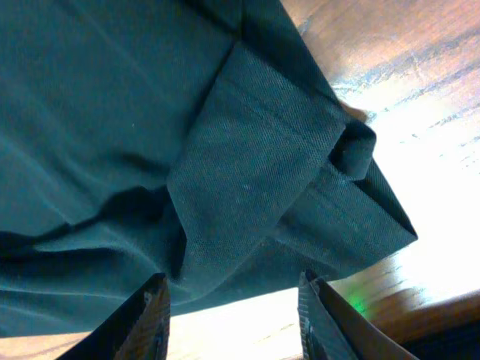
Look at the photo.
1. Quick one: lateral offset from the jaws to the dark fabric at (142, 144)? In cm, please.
5.4cm left.
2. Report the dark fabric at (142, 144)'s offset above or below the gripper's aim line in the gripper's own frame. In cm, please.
1.0cm up.
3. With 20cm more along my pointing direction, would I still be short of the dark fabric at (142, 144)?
No.
